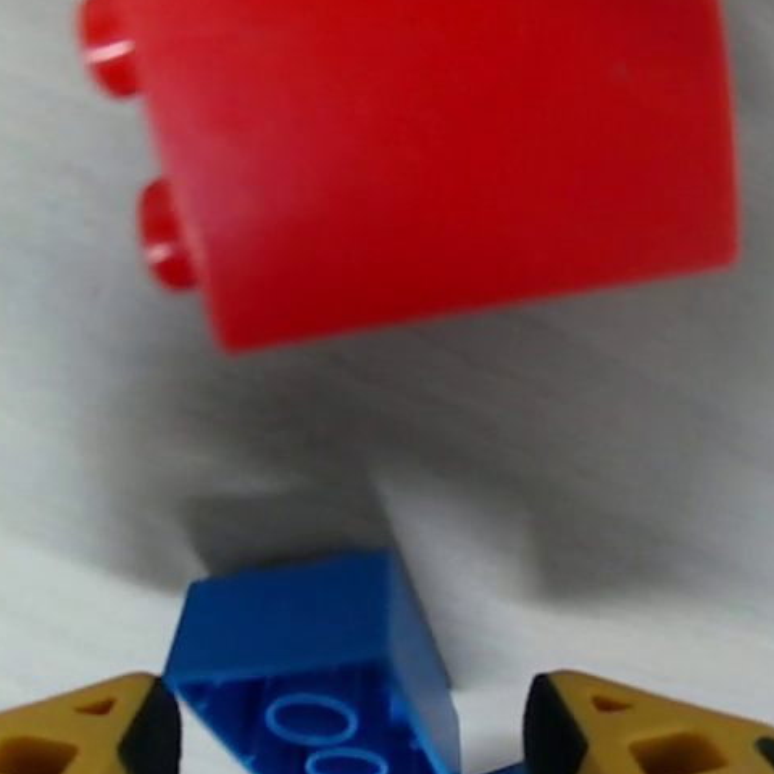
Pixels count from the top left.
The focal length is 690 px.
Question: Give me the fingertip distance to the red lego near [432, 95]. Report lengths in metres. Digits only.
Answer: 0.083

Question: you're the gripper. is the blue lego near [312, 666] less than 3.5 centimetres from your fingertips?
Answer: Yes.

